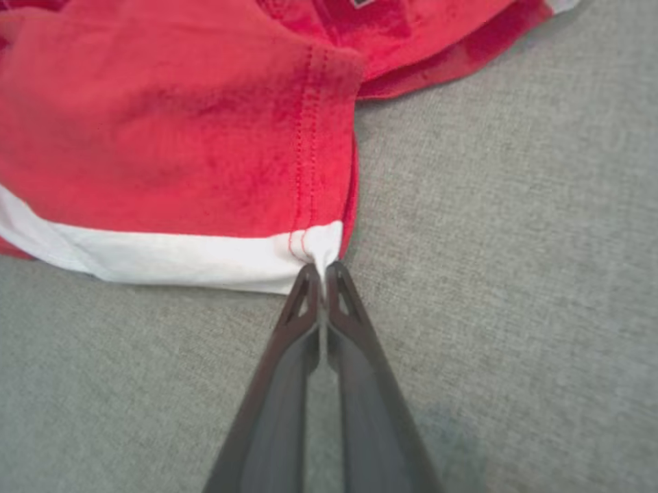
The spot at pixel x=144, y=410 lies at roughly 0.12 m from the camera.
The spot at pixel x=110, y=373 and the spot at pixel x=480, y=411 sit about 0.13 m from each other.
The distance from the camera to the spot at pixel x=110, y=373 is 0.13 m.
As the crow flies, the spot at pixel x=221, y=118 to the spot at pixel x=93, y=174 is 0.05 m.
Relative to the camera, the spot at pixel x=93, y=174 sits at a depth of 0.12 m.
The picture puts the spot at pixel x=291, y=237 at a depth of 0.12 m.
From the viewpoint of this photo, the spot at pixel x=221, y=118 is 0.11 m away.
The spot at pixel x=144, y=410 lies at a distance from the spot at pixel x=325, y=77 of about 0.13 m.
